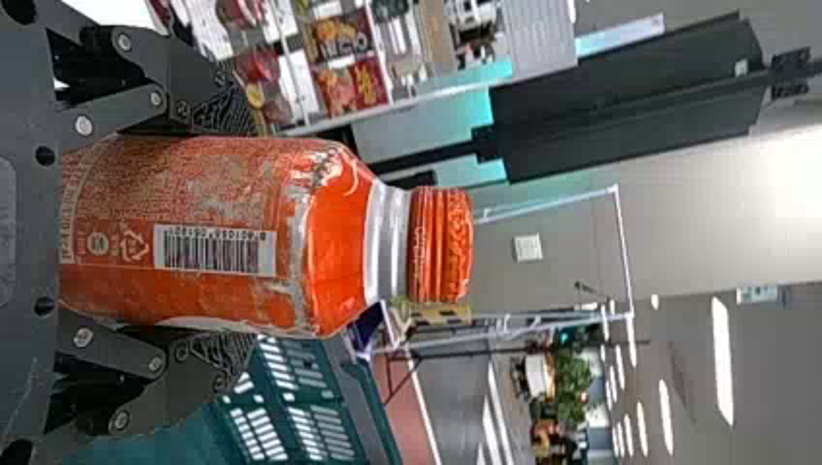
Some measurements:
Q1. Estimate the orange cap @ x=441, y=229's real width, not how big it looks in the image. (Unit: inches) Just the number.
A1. 0.7

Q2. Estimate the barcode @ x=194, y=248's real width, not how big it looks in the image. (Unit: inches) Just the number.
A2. 0.5

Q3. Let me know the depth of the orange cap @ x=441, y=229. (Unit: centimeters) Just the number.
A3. 12.4

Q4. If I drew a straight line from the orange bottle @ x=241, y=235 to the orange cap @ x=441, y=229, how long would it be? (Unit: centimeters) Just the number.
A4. 5.5

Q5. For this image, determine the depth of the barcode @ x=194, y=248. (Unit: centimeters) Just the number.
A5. 11.4

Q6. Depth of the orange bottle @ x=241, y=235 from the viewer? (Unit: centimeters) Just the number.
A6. 11.2

